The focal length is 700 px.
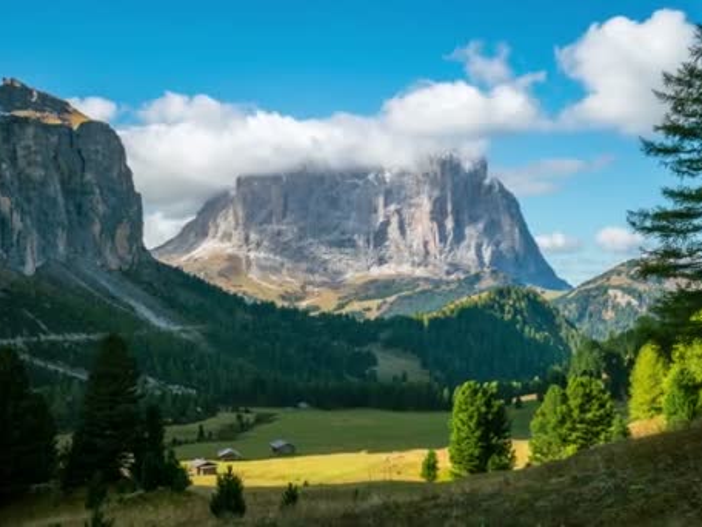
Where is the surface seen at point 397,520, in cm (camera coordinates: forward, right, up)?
(1603, 107, -589)

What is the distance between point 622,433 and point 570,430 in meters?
6.58

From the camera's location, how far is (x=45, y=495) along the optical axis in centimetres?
3765

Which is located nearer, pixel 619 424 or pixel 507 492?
pixel 507 492

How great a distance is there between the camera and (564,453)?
202 feet

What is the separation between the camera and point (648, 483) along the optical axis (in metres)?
15.2

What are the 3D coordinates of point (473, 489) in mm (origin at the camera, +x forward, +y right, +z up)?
(20142, 3512, -6489)

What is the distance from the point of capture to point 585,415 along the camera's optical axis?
62.2 metres

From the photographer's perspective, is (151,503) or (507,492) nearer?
(507,492)

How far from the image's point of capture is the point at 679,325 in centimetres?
2302

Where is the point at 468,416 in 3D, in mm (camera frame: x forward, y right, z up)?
(63117, 10592, -13812)

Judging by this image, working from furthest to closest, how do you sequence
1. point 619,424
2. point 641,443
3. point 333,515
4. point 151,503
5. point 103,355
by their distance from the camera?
point 619,424 > point 103,355 > point 151,503 > point 641,443 > point 333,515

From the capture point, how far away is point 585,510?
14.3 meters

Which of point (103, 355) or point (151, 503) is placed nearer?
point (151, 503)

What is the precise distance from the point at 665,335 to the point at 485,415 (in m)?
41.7

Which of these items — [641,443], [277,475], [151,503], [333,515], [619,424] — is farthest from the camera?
[277,475]

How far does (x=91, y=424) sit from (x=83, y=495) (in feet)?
12.9

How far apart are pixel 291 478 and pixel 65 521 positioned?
4519 centimetres

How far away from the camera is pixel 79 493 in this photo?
1405 inches

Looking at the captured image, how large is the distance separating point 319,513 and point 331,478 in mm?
58821

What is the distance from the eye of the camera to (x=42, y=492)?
38.3m

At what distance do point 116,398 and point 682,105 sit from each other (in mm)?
30712

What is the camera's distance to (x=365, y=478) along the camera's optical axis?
7082cm
